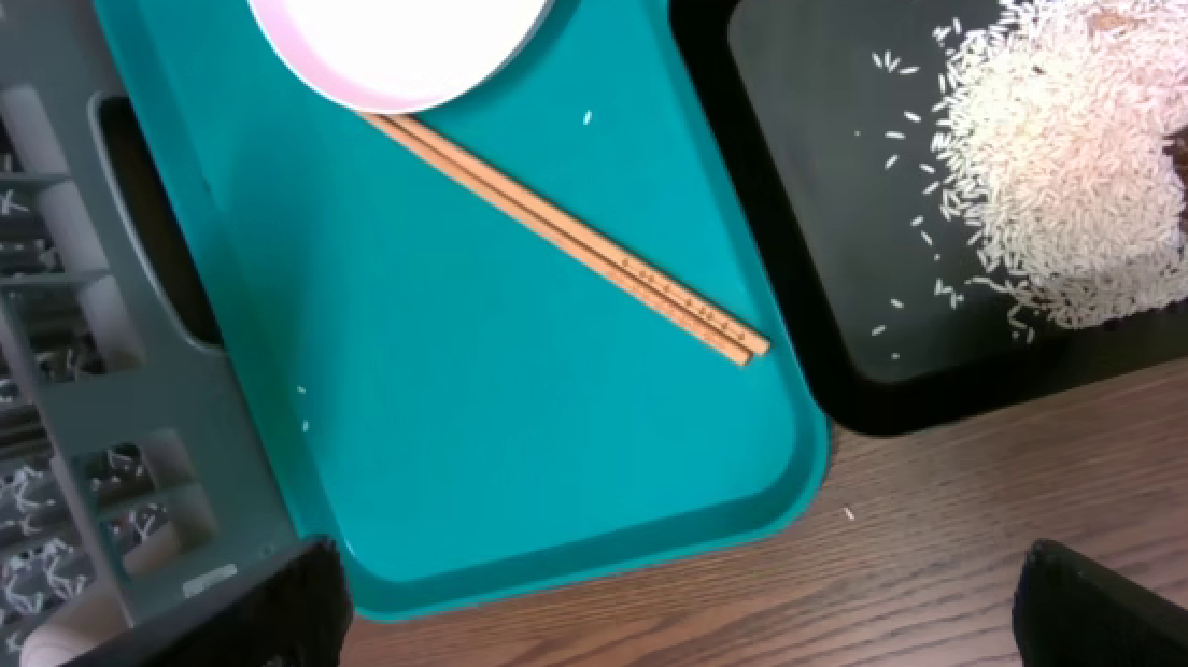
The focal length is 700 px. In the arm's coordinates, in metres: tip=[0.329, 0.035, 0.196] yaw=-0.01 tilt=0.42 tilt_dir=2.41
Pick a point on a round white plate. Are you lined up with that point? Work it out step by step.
Round white plate: at (394, 13)
Where the gripper would land: (839, 333)
Offset right in the picture ≈ -0.209 m
Offset up in the picture ≈ 0.140 m
Picture right, in the arm's axes = (cos(yaw), sin(yaw)) = (cos(-0.01), sin(-0.01)) = (1.000, -0.010)
Picture up, in the arm's axes = (-sin(yaw), cos(yaw)) = (0.010, 1.000)
Move = offset right × picture right + offset up × picture up = -0.209 × (1.000, -0.010) + 0.140 × (0.010, 1.000) = (-0.208, 0.142) m
Goal = tip + move = (0.329, 0.035) + (-0.208, 0.142) = (0.121, 0.177) m
Length of the move = √((-0.208)² + 0.142²) = 0.252 m
Lined up (within 0.02 m)? 0.252 ≥ 0.02, so no
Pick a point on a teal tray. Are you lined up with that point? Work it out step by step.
Teal tray: at (524, 444)
Where the gripper would land: (839, 333)
Offset right in the picture ≈ -0.149 m
Offset up in the picture ≈ -0.065 m
Picture right, in the arm's axes = (cos(yaw), sin(yaw)) = (cos(-0.01), sin(-0.01)) = (1.000, -0.010)
Picture up, in the arm's axes = (-sin(yaw), cos(yaw)) = (0.010, 1.000)
Move = offset right × picture right + offset up × picture up = -0.149 × (1.000, -0.010) + (-0.065) × (0.010, 1.000) = (-0.150, -0.064) m
Goal = tip + move = (0.329, 0.035) + (-0.150, -0.064) = (0.179, -0.029) m
Length of the move = √((-0.150)² + (-0.064)²) = 0.163 m
Lined up (within 0.02 m)? 0.163 ≥ 0.02, so no
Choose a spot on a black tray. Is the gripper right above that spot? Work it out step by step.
Black tray: at (797, 33)
Where the gripper would land: (839, 333)
Offset right in the picture ≈ -0.020 m
Offset up in the picture ≈ 0.118 m
Picture right, in the arm's axes = (cos(yaw), sin(yaw)) = (cos(-0.01), sin(-0.01)) = (1.000, -0.010)
Picture up, in the arm's axes = (-sin(yaw), cos(yaw)) = (0.010, 1.000)
Move = offset right × picture right + offset up × picture up = -0.020 × (1.000, -0.010) + 0.118 × (0.010, 1.000) = (-0.019, 0.118) m
Goal = tip + move = (0.329, 0.035) + (-0.019, 0.118) = (0.310, 0.153) m
Length of the move = √((-0.019)² + 0.118²) = 0.120 m
Lined up (within 0.02 m)? 0.120 ≥ 0.02, so no
